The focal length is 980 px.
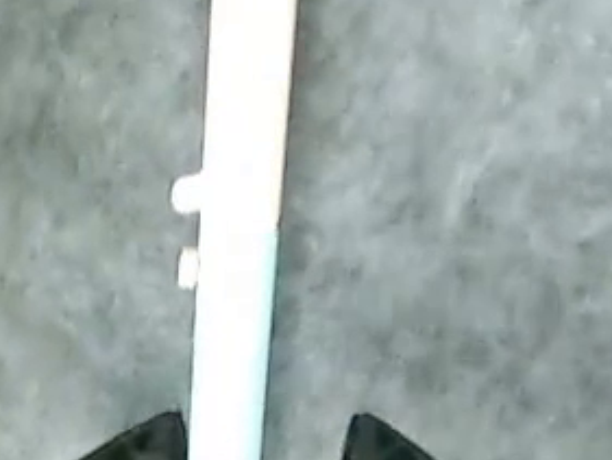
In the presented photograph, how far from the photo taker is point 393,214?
158 millimetres

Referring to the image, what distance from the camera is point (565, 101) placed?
15.4 cm

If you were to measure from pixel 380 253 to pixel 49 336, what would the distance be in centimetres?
5.6

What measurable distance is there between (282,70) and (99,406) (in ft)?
0.21

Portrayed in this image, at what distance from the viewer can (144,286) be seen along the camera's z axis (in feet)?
0.52

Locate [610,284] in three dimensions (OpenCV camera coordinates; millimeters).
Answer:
(50, 9, 163)

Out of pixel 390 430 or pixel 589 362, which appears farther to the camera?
pixel 589 362

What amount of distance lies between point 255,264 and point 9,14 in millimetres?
52

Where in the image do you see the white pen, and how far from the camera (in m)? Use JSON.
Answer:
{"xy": [253, 92], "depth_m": 0.144}

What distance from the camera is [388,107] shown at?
0.15m

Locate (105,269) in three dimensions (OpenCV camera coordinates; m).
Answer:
(-0.033, 0.006, 0.159)

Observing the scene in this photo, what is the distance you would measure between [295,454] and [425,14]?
0.252 ft

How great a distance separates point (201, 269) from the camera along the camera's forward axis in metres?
0.15

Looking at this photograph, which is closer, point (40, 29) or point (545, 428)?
point (40, 29)

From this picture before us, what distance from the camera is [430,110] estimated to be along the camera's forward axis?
0.504 feet

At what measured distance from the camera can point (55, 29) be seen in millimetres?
147

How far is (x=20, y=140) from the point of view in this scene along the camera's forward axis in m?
0.15
